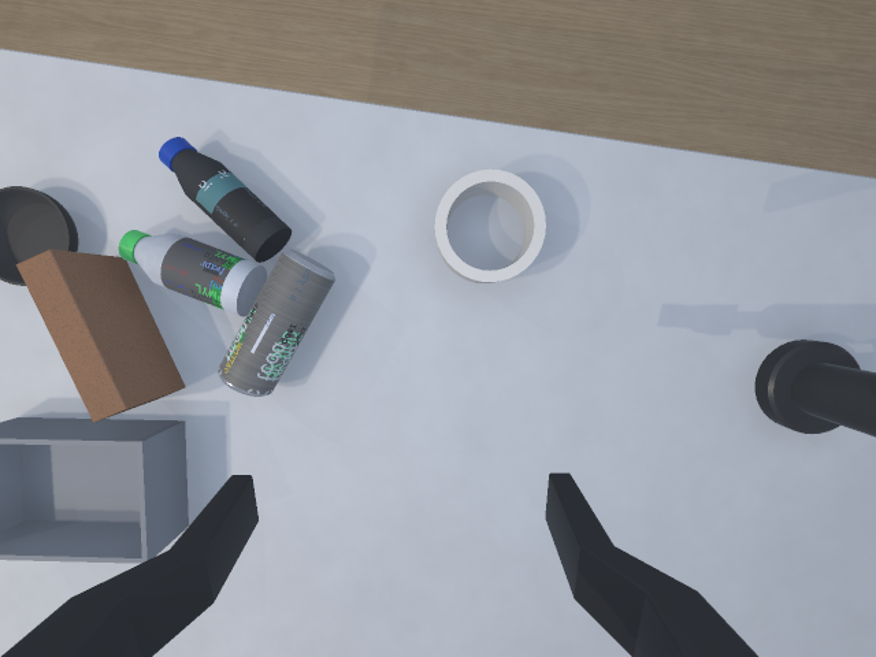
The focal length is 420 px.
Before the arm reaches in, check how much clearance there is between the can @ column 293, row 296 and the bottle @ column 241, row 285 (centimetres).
Approx. 0.4 cm.

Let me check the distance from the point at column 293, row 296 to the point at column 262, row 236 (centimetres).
Approx. 6.1 cm.

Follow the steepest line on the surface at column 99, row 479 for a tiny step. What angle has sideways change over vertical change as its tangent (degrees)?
Approx. 90°.

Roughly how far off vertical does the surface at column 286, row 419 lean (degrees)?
Approx. 90°.

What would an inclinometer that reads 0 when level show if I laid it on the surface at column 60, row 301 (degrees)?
Approx. 0°.

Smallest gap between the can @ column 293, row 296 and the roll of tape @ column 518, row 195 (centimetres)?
Approx. 10.0 cm.

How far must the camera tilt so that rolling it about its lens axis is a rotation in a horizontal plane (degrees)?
Approx. 5°.

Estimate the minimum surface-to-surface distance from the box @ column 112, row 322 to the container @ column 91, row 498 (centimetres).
Approx. 2.2 cm.

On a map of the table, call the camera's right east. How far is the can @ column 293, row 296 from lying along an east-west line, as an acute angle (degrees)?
Approx. 59°.

